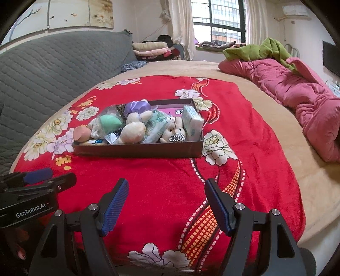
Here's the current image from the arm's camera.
the shallow dark box located at x=138, y=151 depth estimate: 9.7 in
camera depth of the cream plush toy located at x=133, y=130: 9.1 in
deeper of point x=176, y=170 and point x=150, y=66: Point x=150, y=66
the pink round sponge located at x=82, y=134 distance to camera: 10.4 in
